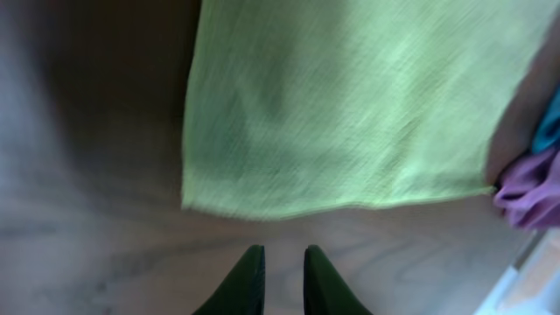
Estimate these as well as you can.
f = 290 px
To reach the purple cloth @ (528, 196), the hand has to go right.
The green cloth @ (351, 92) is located 4 in from the end effector's fingertips.
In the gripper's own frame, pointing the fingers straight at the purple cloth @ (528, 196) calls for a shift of 13 in to the right and 5 in down.
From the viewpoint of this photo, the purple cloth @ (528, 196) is 14 in away.
